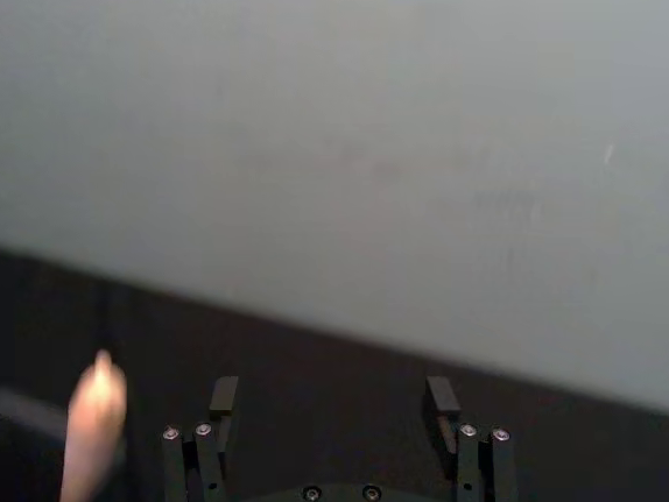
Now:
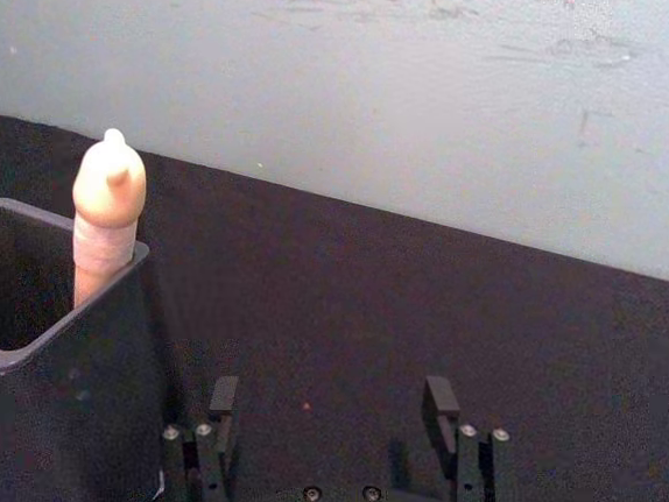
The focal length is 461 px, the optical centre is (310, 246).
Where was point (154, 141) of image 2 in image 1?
[122, 271]
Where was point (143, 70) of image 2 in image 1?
[114, 210]
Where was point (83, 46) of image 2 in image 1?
[59, 188]
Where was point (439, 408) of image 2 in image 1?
on the gripper
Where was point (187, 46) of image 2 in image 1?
[155, 191]
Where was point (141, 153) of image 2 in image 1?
[109, 282]
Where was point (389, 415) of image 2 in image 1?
out of view
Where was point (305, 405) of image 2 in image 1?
out of view
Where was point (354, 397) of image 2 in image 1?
out of view
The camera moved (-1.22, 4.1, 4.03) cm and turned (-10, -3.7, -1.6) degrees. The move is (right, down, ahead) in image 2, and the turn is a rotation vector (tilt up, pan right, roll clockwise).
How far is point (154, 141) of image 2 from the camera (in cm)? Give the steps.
Same point in image 1: (122, 271)
Lens distortion: small
Without the rotation = (122, 271) rotated by (10, 3.7, 1.6) degrees = (155, 186)
Shift in y = 186 − 141 = 45 px
Pixels from centre = 186 − 246 = -60 px
Depth = (focal length × move down − pixels from centre × move ahead) / shift = (461 × 4.1 − (-60) × 4.03) / 45 = (1890.1 − (-241.8)) / 45 = 2131.9 / 45 = 47.4 cm
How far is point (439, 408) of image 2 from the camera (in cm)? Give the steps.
Same point in image 1: it moves with the camera, so can't triangulate
Depth by eye ≈ 14.6 cm
